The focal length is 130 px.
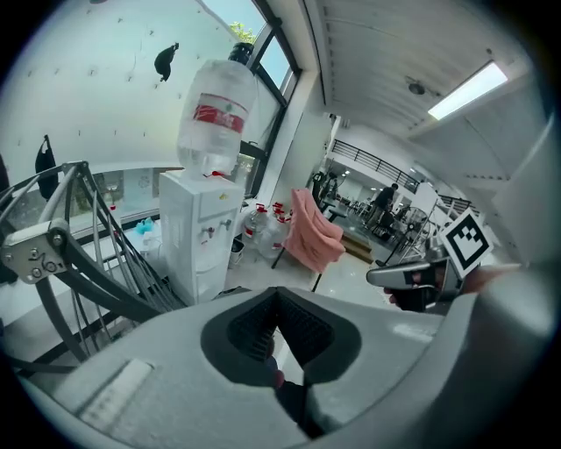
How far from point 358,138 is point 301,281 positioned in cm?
564.9

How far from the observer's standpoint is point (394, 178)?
4.10 m

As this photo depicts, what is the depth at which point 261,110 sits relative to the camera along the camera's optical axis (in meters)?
1.28

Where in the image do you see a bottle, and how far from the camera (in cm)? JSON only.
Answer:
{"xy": [219, 110], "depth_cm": 34.7}

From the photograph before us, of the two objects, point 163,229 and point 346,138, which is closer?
point 163,229

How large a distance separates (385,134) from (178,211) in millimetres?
3814

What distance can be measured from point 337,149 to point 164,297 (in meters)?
6.22

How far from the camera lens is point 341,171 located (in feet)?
16.27

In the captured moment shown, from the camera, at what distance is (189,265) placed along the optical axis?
1.716 feet

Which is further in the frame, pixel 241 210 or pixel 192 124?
pixel 241 210

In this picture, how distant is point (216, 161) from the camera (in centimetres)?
46.3

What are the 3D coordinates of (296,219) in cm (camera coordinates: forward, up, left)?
(118.9, 2.8, -17.6)

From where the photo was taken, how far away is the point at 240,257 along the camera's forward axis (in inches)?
48.90

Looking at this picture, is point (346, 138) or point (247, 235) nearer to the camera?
point (247, 235)

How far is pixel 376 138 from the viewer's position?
12.704ft

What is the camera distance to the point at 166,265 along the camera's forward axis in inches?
26.94

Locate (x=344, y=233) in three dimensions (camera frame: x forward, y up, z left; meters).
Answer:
(2.992, -0.266, -1.632)

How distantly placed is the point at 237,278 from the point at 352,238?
2.80 meters
